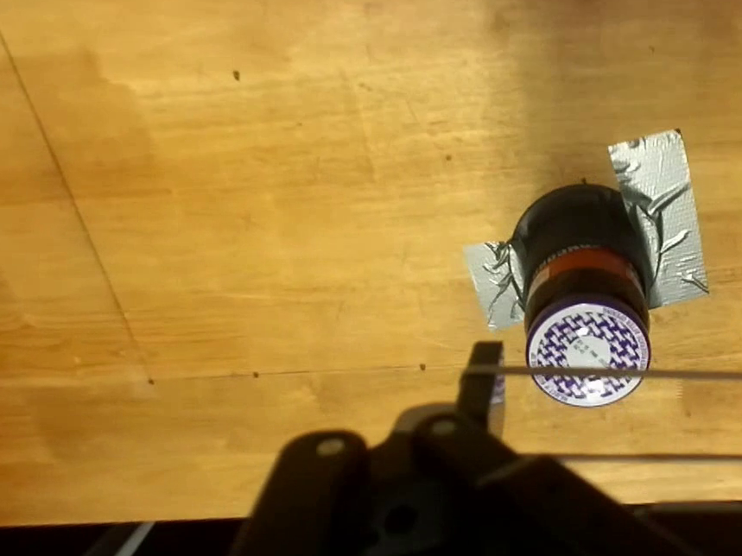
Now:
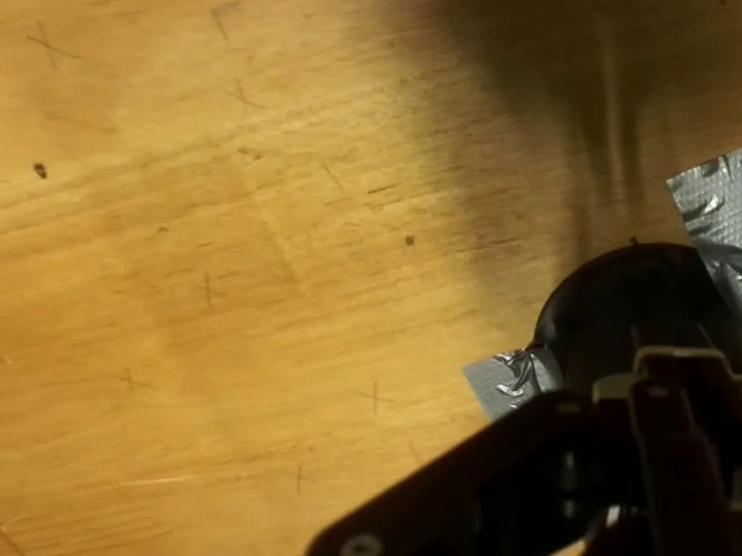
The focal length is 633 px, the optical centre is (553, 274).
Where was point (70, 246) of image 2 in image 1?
[238, 125]
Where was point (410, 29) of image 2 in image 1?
[475, 32]
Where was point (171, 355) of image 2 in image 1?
[280, 207]
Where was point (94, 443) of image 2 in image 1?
[210, 261]
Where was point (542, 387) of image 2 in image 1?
[512, 268]
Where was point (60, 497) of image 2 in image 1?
[174, 298]
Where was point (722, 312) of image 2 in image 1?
[630, 236]
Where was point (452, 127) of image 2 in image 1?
[487, 92]
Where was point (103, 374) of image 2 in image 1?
[231, 213]
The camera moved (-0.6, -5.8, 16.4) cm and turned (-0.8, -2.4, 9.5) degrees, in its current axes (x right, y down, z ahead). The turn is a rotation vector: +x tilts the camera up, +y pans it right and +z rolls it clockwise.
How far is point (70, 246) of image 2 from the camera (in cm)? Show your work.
Match in image 1: (238, 125)
Lens distortion: small
Corrected for the turn = (238, 125) rotated by (0.8, 2.4, -9.5) degrees = (249, 170)
Parallax in x = 249 − 70 = 179 px
Pixels from centre = 249 − 553 = -304 px
Depth = (focal length × move right − pixels from centre × move ahead) / parallax = (633 × (-0.6) − (-304) × 16.4) / 179 = (-379.8 − (-4985.6)) / 179 = 4605.8 / 179 = 25.7 cm
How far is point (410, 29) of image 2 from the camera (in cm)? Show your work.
Match in image 1: (475, 32)
Lens distortion: small
Corrected for the turn = (475, 32) rotated by (0.8, 2.4, -9.5) degrees = (462, 37)
Parallax in x = 462 − 410 = 52 px
Pixels from centre = 462 − 553 = -91 px
Depth = (focal length × move right − pixels from centre × move ahead) / parallax = (633 × (-0.6) − (-91) × 16.4) / 52 = (-379.8 − (-1492.4)) / 52 = 1112.6 / 52 = 21.4 cm
